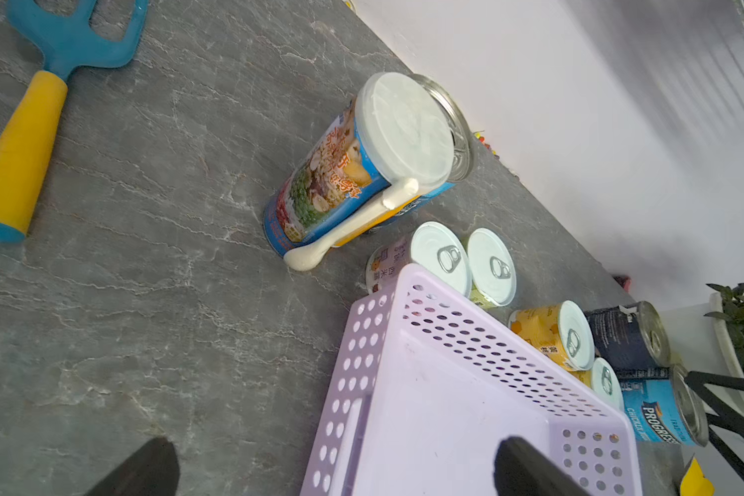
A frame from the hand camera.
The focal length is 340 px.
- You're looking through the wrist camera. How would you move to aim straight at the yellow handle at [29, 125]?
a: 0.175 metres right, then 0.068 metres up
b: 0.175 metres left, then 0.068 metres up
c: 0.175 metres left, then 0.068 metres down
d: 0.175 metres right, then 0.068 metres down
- b: 0.175 metres left, then 0.068 metres up
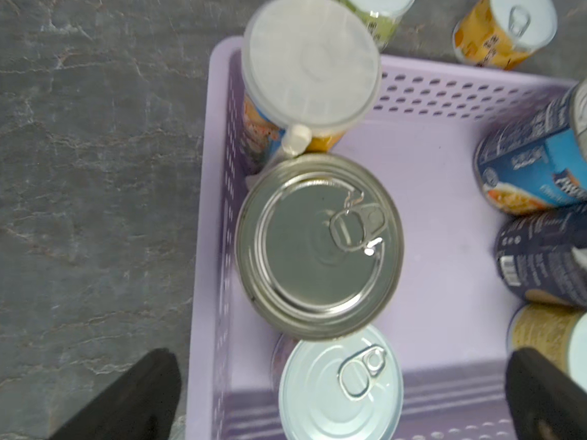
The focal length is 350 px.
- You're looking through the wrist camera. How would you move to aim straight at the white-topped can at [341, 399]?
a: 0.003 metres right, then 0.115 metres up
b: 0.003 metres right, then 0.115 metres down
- b: 0.003 metres right, then 0.115 metres down
